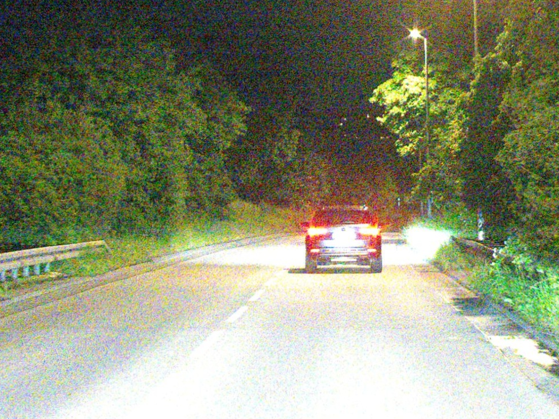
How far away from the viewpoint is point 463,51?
261 feet

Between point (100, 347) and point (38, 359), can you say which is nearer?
point (38, 359)

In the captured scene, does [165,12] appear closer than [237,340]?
No

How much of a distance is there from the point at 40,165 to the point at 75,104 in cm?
964

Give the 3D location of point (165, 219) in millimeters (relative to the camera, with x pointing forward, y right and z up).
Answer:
(58343, -3373, -289)

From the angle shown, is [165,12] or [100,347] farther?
[165,12]

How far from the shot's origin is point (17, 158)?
40860 mm

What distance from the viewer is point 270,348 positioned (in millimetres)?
21876

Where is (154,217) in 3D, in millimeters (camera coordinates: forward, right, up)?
(57269, -3625, -232)

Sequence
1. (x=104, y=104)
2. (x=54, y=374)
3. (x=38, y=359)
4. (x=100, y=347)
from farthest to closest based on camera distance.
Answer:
(x=104, y=104), (x=100, y=347), (x=38, y=359), (x=54, y=374)

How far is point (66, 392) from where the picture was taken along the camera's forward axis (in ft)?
55.1

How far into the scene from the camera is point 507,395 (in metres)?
16.4

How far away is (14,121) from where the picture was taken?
50298 mm

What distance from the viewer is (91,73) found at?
58.2 meters

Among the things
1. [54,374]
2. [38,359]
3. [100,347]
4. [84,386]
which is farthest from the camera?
[100,347]

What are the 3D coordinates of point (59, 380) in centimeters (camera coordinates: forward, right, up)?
(1796, -200, -154)

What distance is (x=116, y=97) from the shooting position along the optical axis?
192 ft

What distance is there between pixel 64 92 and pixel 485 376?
4023cm

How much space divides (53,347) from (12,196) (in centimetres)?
1659

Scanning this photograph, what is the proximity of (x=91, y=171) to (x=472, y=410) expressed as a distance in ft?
93.2

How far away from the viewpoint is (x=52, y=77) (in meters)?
49.7

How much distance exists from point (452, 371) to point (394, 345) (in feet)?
10.8

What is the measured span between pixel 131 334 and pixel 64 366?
4.56 m
